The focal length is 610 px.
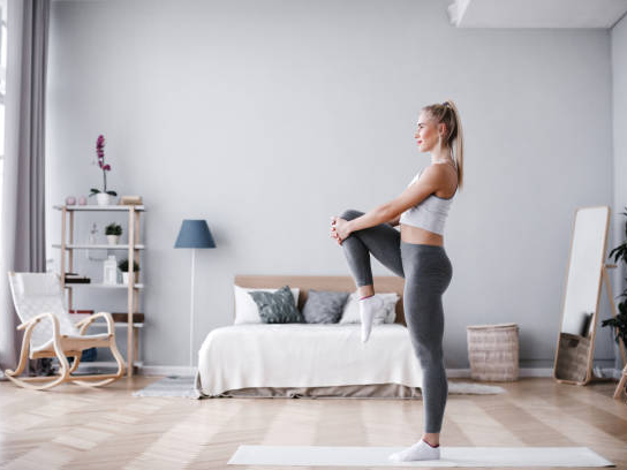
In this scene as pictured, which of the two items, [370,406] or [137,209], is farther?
[137,209]

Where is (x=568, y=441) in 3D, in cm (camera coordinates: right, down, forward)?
(130, 106, 312)

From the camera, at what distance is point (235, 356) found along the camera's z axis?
4549 mm

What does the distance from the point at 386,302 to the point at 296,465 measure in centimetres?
281

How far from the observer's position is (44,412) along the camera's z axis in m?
3.77

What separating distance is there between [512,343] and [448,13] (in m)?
3.17

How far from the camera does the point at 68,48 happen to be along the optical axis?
5.96 meters

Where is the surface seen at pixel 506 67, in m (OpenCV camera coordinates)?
(1.87, -1.62, 5.90)

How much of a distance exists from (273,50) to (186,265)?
7.45 feet

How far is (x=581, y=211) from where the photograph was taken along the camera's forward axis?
561 centimetres

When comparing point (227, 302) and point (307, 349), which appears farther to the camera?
point (227, 302)

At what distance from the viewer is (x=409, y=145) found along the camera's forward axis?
586 centimetres

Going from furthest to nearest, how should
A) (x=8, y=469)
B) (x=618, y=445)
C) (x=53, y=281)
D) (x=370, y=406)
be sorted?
(x=53, y=281), (x=370, y=406), (x=618, y=445), (x=8, y=469)

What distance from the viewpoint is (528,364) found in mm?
5707

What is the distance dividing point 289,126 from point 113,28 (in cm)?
201

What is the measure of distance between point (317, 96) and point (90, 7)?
243 centimetres

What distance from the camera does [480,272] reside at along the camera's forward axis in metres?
5.77

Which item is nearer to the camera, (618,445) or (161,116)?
(618,445)

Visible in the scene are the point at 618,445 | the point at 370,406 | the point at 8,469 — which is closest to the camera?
the point at 8,469

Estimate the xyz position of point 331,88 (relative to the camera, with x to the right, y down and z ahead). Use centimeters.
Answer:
(17, -143, 591)

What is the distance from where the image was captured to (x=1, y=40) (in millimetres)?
5495

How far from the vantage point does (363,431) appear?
11.1 ft

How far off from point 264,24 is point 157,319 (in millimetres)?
3059
